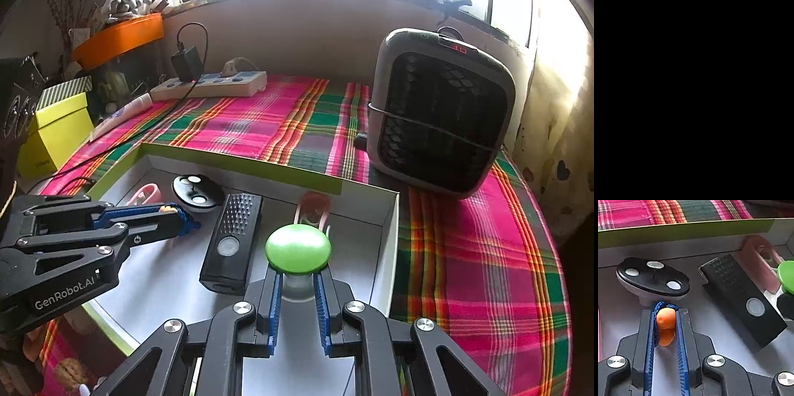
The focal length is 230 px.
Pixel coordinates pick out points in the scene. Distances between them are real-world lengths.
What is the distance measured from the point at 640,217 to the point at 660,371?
13.0 centimetres

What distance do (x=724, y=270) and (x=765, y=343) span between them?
0.053 meters

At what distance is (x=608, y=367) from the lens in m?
0.076

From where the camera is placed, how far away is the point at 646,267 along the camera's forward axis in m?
0.138

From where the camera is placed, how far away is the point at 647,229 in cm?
13.7

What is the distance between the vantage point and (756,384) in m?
0.078

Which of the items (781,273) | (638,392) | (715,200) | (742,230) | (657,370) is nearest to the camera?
(638,392)

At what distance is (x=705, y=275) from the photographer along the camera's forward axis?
14.6 cm

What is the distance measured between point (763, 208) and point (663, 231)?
0.149 metres

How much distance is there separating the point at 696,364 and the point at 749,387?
0.021 meters

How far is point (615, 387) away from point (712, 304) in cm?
9.8

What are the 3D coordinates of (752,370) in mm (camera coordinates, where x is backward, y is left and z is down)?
(-142, -37, 47)

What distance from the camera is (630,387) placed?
74 millimetres

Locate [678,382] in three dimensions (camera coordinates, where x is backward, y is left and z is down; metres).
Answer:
(-0.127, 0.009, 0.049)

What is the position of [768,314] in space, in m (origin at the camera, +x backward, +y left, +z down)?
(-0.140, -0.046, 0.011)

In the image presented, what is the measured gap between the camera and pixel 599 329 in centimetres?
11.5

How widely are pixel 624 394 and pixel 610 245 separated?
0.098 metres

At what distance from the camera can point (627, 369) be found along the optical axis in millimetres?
78

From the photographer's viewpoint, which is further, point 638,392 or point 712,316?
point 712,316

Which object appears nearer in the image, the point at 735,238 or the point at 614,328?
the point at 614,328

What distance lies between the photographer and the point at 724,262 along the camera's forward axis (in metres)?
0.151

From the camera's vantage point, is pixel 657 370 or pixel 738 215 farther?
pixel 738 215

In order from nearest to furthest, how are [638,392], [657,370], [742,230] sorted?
[638,392], [657,370], [742,230]
